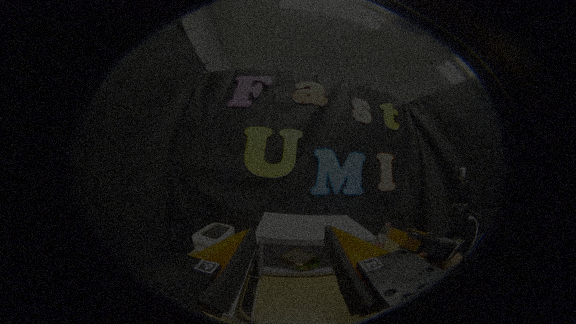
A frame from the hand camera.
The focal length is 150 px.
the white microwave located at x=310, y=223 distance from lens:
54.3 centimeters
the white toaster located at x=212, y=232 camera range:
49.4 centimeters
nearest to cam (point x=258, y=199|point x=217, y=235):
Point x=217, y=235
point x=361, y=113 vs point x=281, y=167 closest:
Point x=281, y=167
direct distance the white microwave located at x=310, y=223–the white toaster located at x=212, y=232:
42.9 centimeters
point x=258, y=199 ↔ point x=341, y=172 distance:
52.8 centimeters
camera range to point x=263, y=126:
86.2 centimeters
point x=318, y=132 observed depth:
89.0 centimeters
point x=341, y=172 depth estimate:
84.8 centimeters
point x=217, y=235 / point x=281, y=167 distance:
52.9 centimeters
